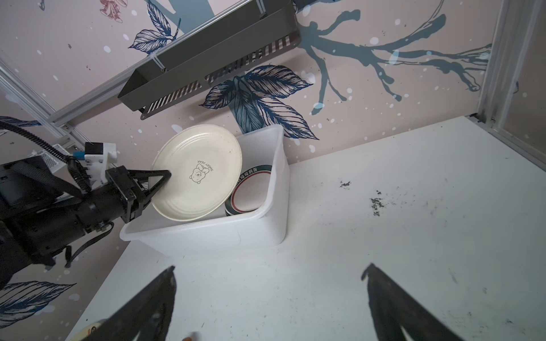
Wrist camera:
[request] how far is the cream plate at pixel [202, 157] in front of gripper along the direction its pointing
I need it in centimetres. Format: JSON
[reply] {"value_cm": 33.6}
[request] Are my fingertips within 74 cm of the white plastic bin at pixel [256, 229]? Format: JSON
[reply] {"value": true}
